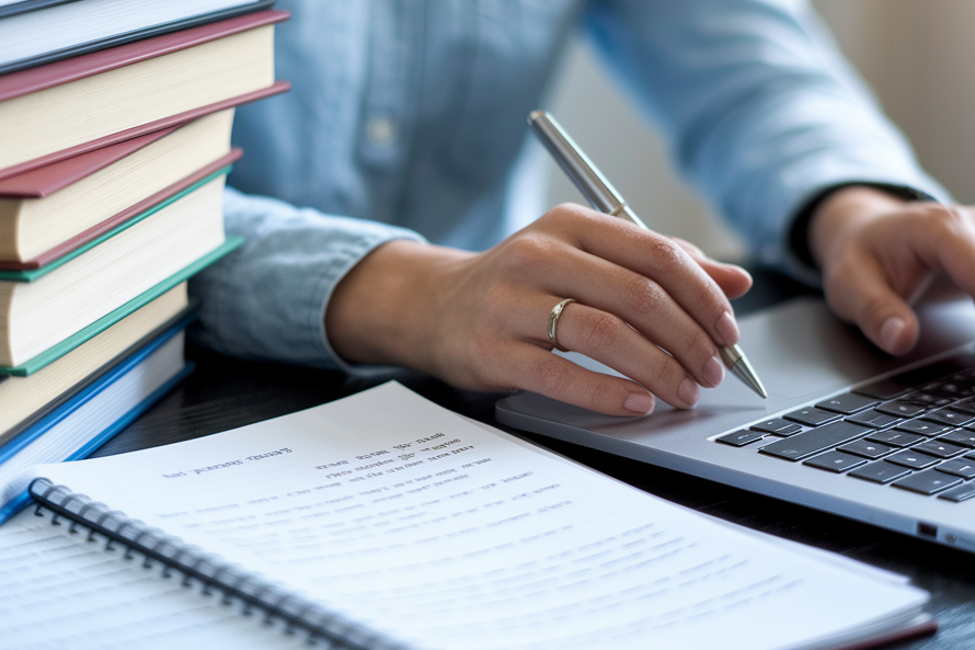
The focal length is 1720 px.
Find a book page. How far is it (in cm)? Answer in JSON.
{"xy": [491, 552], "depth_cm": 50.5}
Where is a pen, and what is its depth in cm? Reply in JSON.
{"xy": [616, 208], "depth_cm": 67.7}
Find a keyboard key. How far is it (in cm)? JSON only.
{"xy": [814, 442], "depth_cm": 58.8}
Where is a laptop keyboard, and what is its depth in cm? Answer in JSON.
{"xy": [932, 428], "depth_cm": 60.1}
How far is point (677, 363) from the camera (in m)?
0.616
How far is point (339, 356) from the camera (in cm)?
70.3
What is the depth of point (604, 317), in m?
0.615
